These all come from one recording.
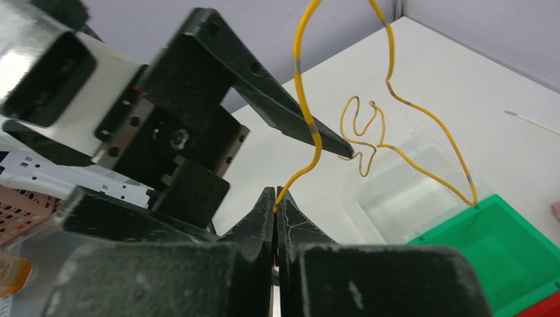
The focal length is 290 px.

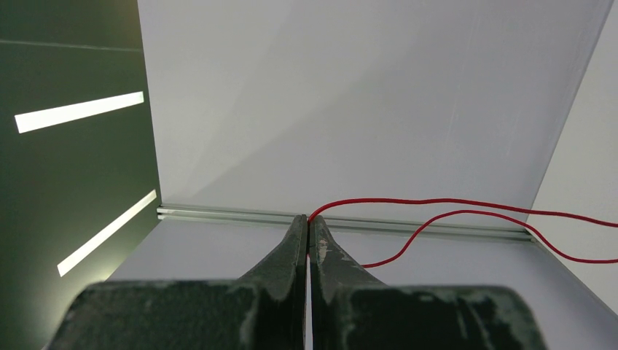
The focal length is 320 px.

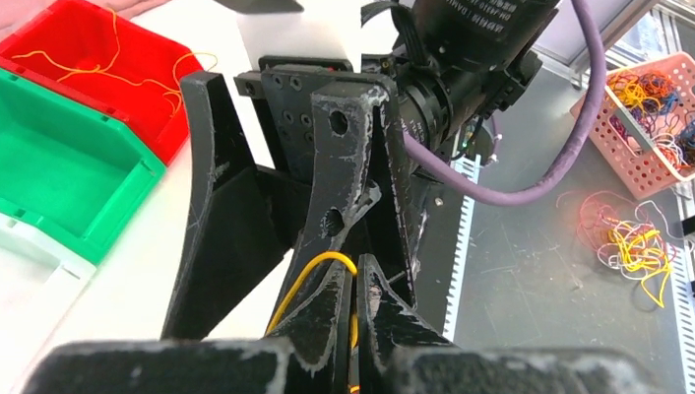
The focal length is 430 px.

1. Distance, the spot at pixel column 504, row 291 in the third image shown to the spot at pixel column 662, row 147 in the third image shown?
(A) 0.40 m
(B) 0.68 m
A
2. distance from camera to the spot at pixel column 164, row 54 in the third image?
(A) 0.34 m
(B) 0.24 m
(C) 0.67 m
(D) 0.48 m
D
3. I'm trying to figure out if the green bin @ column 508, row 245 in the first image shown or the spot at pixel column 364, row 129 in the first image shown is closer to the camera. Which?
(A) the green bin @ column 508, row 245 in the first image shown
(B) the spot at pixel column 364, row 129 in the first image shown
A
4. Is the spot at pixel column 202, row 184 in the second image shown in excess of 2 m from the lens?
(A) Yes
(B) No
B
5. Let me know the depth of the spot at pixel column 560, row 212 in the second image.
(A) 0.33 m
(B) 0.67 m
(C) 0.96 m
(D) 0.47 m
B
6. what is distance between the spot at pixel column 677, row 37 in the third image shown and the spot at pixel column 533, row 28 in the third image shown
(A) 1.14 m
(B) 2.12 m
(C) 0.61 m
A
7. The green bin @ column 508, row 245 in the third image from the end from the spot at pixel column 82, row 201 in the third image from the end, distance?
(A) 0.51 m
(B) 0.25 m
A
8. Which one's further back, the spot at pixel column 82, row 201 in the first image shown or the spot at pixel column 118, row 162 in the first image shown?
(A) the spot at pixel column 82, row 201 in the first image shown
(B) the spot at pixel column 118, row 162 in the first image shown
B
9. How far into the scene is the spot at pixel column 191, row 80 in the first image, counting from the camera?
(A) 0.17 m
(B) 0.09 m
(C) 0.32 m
A
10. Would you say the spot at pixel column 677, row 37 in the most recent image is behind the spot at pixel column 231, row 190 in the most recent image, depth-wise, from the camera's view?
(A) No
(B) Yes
B
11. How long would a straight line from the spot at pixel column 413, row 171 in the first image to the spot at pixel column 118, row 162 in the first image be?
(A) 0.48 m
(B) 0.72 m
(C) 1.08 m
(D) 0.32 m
A
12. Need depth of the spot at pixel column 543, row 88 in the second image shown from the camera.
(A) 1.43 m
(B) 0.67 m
B
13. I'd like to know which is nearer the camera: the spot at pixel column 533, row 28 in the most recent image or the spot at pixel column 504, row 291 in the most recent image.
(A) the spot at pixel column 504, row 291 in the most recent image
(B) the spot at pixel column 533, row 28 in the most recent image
B
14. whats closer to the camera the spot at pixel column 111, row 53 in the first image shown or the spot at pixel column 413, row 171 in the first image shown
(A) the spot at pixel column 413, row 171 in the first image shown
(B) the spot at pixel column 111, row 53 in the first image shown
B
